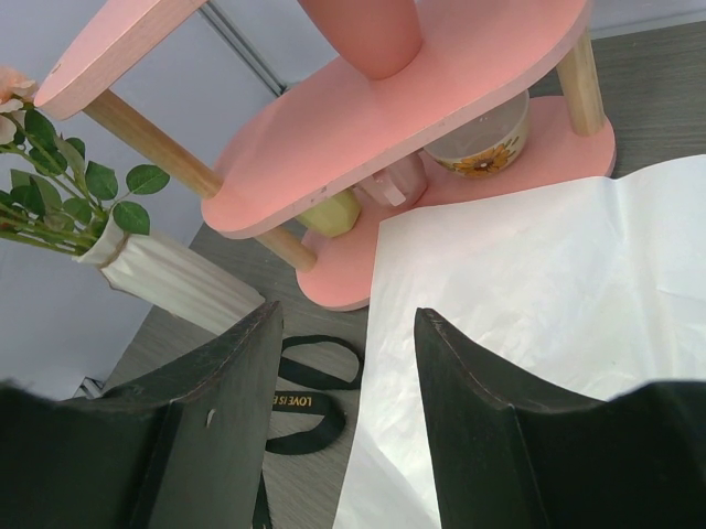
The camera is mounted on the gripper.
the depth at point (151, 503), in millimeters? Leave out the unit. 61
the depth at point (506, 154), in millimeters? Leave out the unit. 424
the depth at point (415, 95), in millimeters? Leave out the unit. 343
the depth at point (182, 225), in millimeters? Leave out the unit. 892
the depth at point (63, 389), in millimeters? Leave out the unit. 785
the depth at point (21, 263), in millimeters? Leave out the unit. 703
